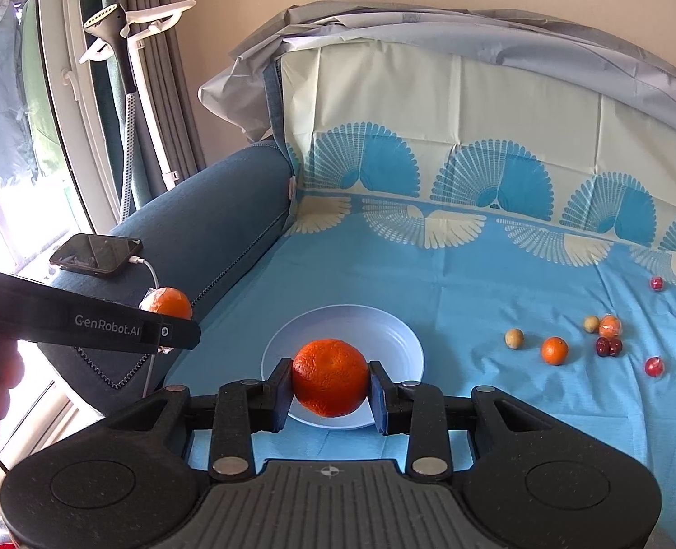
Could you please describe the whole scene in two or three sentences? A black gripper holds an orange citrus fruit in front of a pale round plate on a sofa covered with a blue and cream fan-patterned cloth. Several small round fruits lie on the cloth to the right. On the left, a phone with a cable plugged in rests on the dark blue sofa arm, near a bright window and another black device labelled GenRobot.AI.
Range to the pale plate located at (x=402, y=343), in centimeters? Around 42.2 cm.
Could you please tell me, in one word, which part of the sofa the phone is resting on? Armrest
whats closer to the camera the point at (x=599, y=275) or the point at (x=250, y=540) That's the point at (x=250, y=540).
Estimate depth: the blue patterned cloth located at (x=470, y=301). Answer in centimeters. Estimated at 49.1 cm.
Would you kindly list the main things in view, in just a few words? Gripper, orange fruit, plate, small fruits, phone, sofa, patterned cloth
